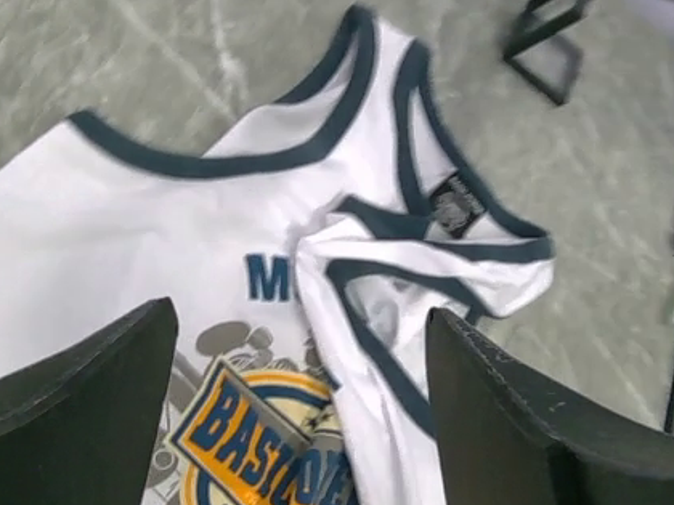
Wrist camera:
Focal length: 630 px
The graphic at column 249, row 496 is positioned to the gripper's left.
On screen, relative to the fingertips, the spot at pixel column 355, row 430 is lower.
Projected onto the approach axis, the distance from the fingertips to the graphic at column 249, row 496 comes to 2.8cm.
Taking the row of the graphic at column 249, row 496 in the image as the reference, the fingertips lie above it.
